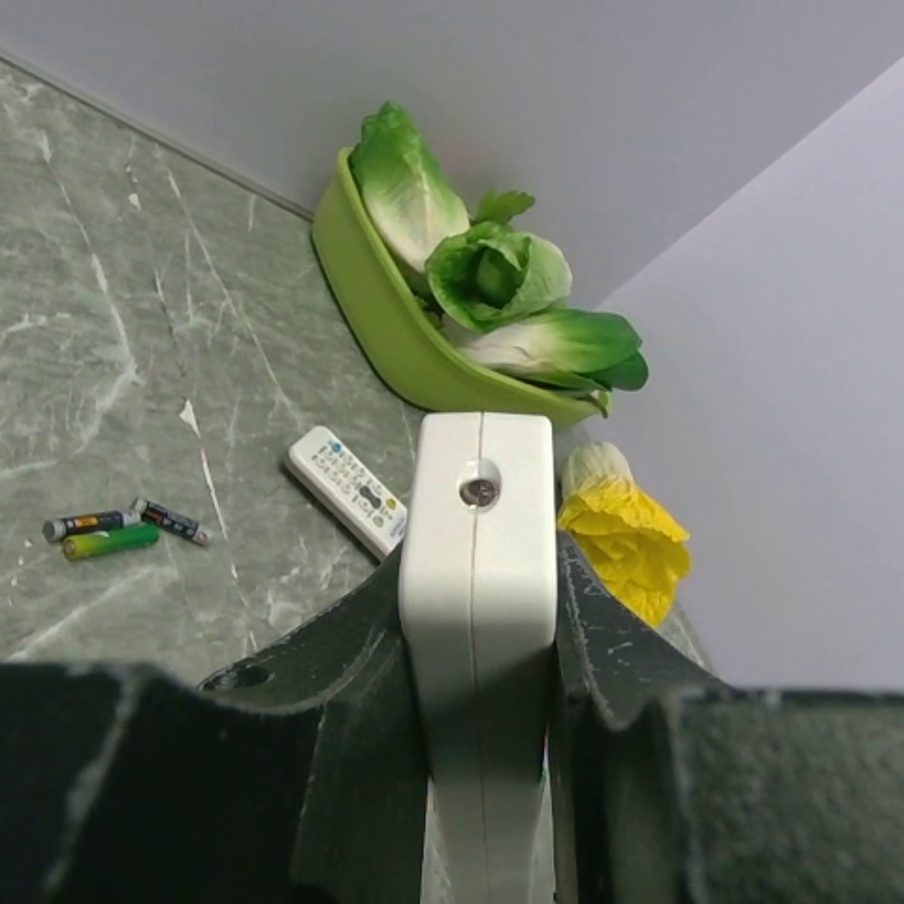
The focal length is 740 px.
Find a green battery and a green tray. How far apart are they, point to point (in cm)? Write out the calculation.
Green battery: at (130, 537), depth ≈ 35.0 cm
Green tray: at (407, 349), depth ≈ 60.9 cm
Difference in the image plane ≈ 15.6 cm
Depth difference = 60.9 - 35.0 = 25.9 cm
Straight-line distance = sqrt(difference in the image plane^2 + depth difference^2) = sqrt(15.6^2 + 25.9^2) = 30.2 cm
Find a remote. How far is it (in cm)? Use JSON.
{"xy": [324, 462], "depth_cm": 47.6}
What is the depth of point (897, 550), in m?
0.794
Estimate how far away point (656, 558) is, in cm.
69.4
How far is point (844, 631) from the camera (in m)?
0.808
